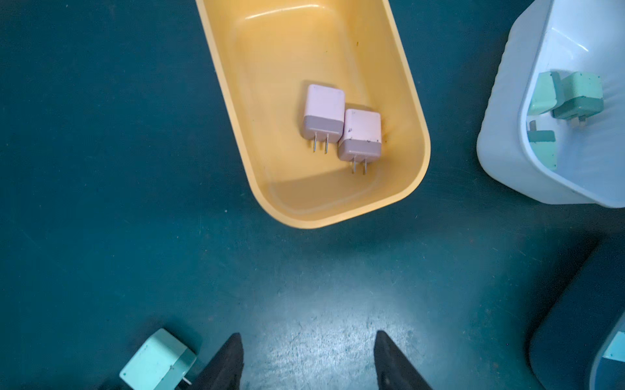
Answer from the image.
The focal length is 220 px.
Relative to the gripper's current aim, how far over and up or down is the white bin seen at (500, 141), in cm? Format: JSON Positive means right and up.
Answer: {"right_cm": 20.1, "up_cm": 4.1}
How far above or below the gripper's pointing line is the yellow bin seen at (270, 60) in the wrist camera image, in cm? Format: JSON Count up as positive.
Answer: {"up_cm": 11.3}
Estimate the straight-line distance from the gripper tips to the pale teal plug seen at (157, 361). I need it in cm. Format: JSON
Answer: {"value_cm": 18.6}
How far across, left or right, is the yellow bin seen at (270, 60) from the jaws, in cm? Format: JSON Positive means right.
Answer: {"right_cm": -4.3}
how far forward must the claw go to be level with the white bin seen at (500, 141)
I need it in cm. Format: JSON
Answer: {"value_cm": 17.0}
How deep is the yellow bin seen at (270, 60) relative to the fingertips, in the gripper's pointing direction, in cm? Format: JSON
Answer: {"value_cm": 22.2}
